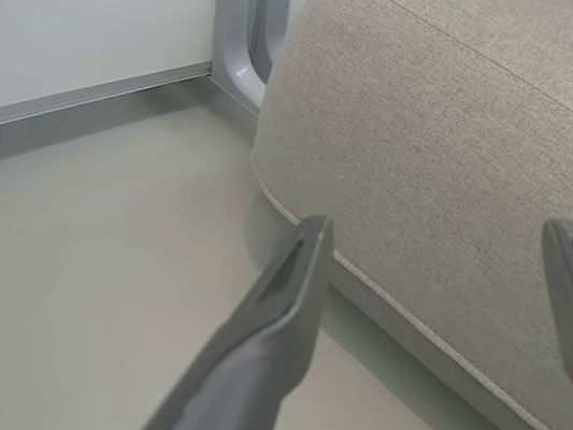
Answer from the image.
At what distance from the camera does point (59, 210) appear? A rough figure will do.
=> 61 cm.
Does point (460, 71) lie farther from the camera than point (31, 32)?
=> No.
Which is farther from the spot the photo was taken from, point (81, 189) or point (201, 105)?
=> Point (201, 105).
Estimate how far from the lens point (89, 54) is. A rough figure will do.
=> 62 cm.
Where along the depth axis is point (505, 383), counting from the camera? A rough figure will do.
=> 39 cm.
